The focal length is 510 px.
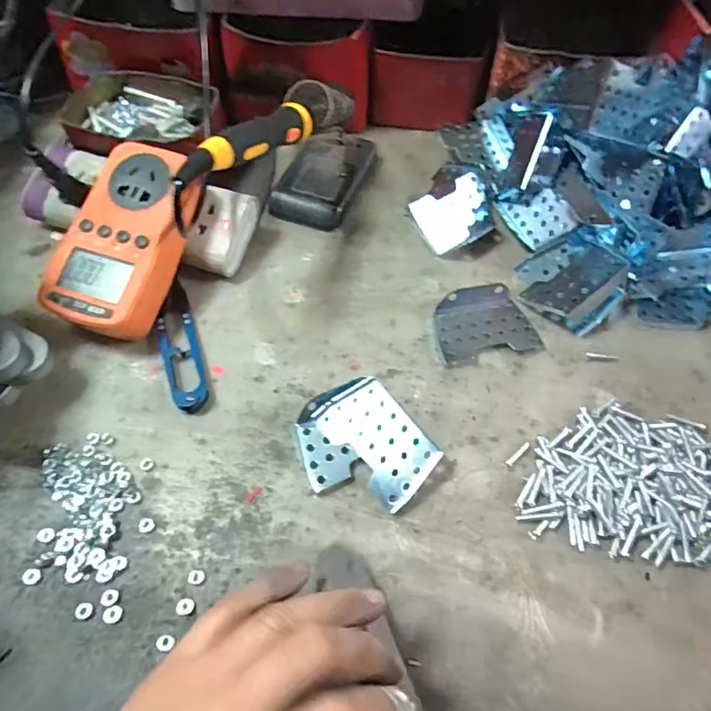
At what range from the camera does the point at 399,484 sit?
289 millimetres

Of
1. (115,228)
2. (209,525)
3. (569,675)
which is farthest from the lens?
(115,228)

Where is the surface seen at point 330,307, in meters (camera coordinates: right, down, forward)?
(-0.018, -0.034, 0.369)

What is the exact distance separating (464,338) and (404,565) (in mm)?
151

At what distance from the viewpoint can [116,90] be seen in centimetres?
44.3

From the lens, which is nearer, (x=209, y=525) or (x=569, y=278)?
(x=209, y=525)

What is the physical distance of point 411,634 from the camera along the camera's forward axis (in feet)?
0.828

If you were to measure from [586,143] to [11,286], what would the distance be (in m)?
0.448

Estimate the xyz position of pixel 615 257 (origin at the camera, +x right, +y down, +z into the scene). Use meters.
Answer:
(0.183, -0.069, 0.361)

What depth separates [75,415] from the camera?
31.4 centimetres

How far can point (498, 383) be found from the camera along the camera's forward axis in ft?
1.101

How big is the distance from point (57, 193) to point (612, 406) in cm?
41.7

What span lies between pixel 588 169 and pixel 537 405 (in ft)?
0.665

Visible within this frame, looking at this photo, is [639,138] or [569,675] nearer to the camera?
[569,675]

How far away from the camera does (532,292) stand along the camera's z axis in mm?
372

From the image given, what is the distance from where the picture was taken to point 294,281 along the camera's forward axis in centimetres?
38.2

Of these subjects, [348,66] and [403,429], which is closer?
[403,429]

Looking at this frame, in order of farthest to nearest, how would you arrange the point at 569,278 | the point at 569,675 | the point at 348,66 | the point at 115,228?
the point at 348,66 > the point at 569,278 > the point at 115,228 > the point at 569,675

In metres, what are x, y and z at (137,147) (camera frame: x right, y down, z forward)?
(-0.147, -0.141, 0.347)

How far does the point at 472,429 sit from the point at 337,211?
0.204m

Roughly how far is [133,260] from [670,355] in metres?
0.363

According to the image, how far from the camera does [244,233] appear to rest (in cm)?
38.2

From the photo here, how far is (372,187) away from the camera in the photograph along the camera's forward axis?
1.448 ft
